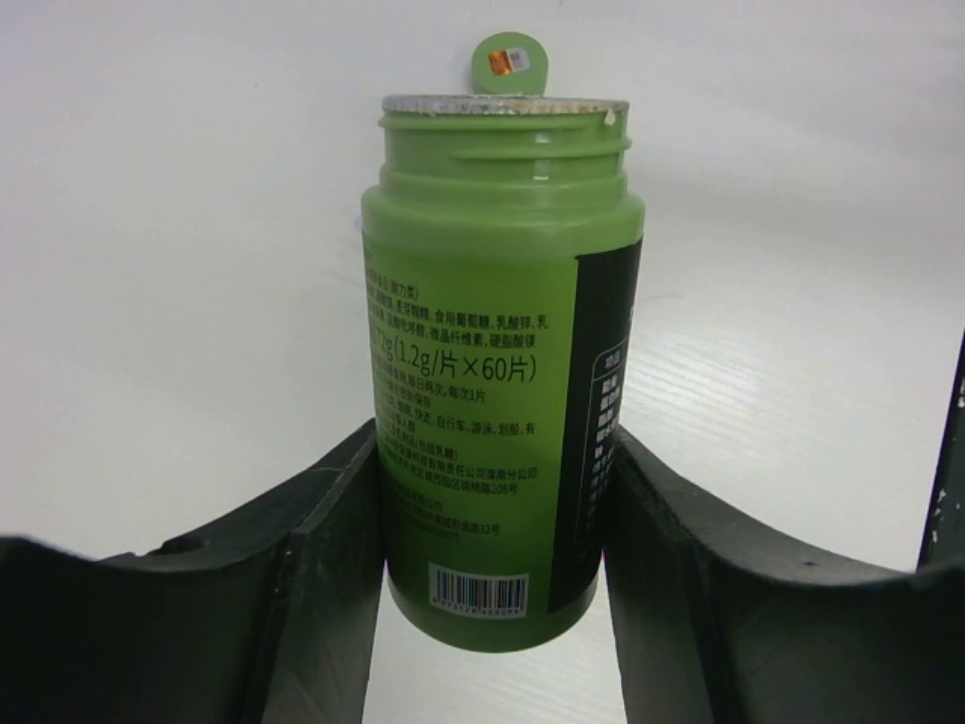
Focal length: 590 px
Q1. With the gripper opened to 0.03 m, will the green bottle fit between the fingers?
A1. No

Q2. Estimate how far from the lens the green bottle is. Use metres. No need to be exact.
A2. 0.09

